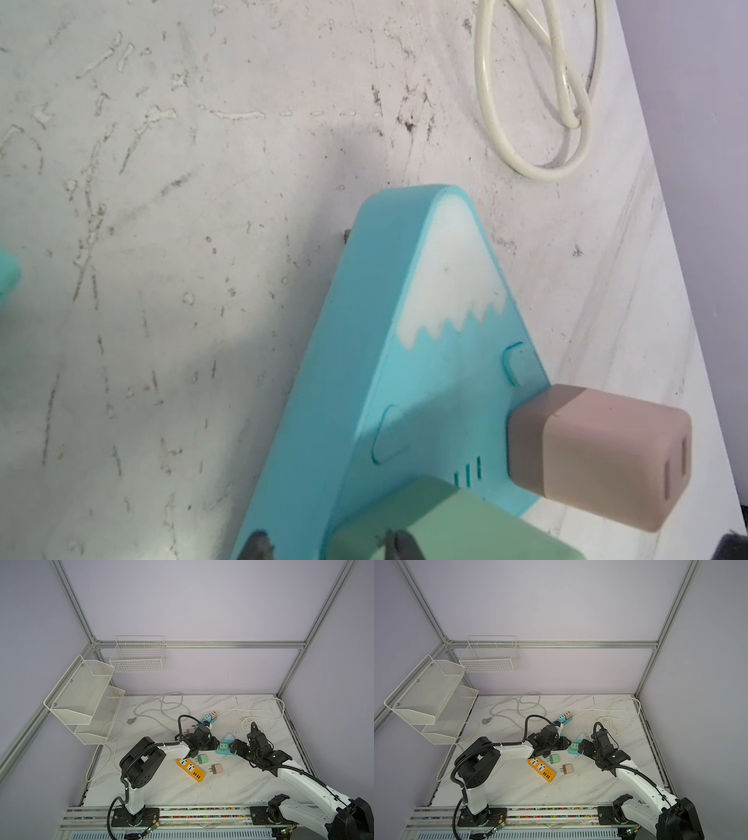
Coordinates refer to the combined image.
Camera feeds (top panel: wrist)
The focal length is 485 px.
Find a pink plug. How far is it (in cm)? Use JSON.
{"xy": [599, 450], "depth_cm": 14.8}
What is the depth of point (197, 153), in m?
0.152
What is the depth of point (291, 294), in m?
0.167
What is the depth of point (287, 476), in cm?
12.9
